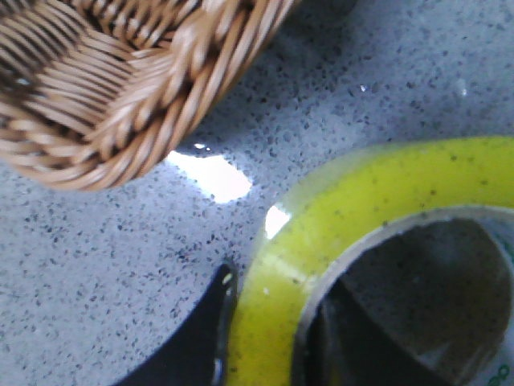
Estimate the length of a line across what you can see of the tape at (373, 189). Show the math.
Physical span: about 6.8 cm
Opposite edges: (230, 332), (484, 137)
Span in pixels = sqrt((484 - 230)^2 + (332 - 137)^2) = 320 px
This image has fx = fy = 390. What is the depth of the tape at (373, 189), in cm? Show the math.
Depth = focal length * physical span / span in pixels = 390 * 6.8 / 320 = 8.3 cm
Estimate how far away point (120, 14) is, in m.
0.153
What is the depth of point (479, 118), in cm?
15.7
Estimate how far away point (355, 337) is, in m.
0.077
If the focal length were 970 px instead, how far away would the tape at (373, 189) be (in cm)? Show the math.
Depth = focal length * physical span / span in pixels = 970 * 6.8 / 320 = 20.6 cm
